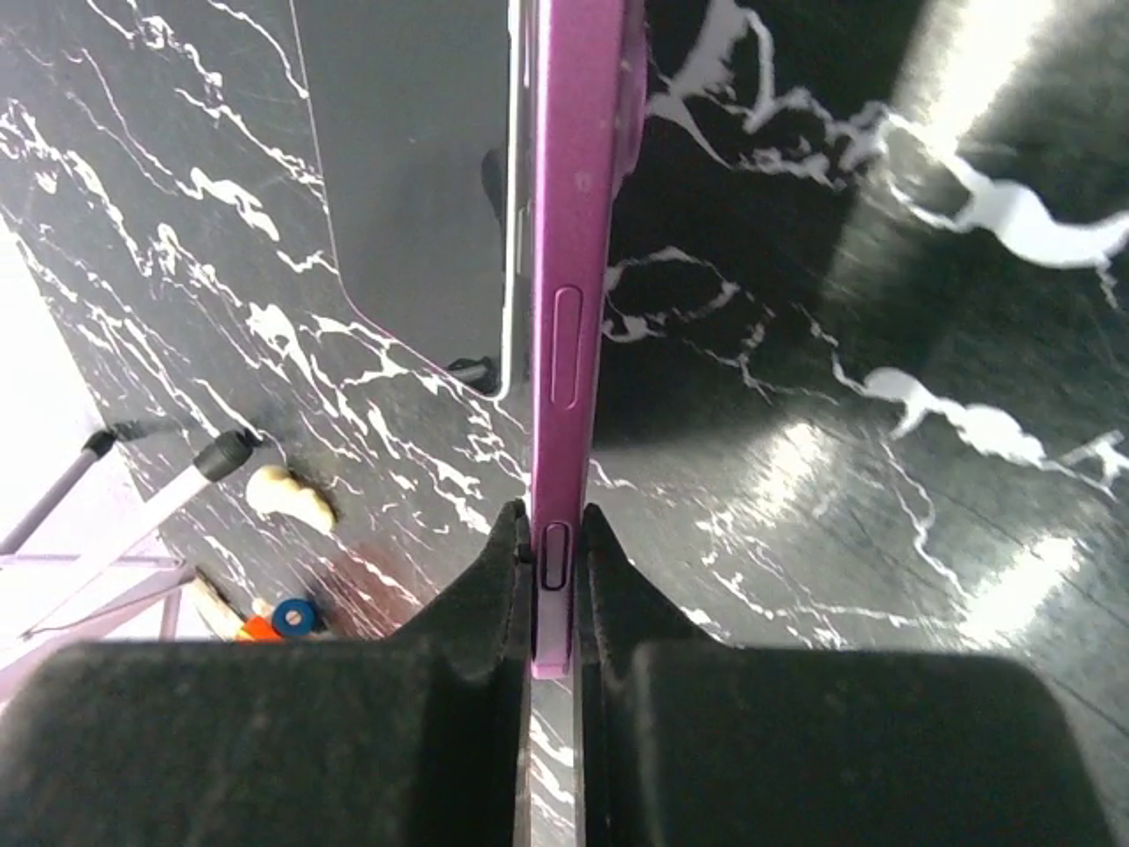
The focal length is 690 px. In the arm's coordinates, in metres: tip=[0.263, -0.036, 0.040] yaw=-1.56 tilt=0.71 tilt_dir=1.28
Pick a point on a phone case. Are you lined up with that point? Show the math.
Phone case: pixel (590, 44)
Going straight down, the gripper lands at: (643, 449)
Gap right in the picture ≈ 0.026 m, after correcting for the viewing angle (in raw pixels, the point is left of the landing spot)
Gap up in the picture ≈ 0.097 m
Picture right, in the arm's axes = (cos(yaw), sin(yaw)) = (cos(-1.56), sin(-1.56)) = (0.011, -1.000)
Picture up, in the arm's axes = (-sin(yaw), cos(yaw)) = (1.000, 0.011)
Move = gap right × picture right + gap up × picture up = 0.026 × (0.011, -1.000) + 0.097 × (1.000, 0.011) = (0.097, -0.025) m
Target = tip + move = (0.263, -0.036) + (0.097, -0.025) = (0.360, -0.061) m
Distance to move = √(0.097² + (-0.025)²) = 0.100 m
Lined up (within 0.02 m)? 0.100 ≥ 0.02, so no
